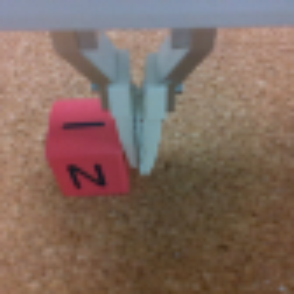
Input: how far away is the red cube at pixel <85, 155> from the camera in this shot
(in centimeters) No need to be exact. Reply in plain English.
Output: Somewhere near 24 centimetres.
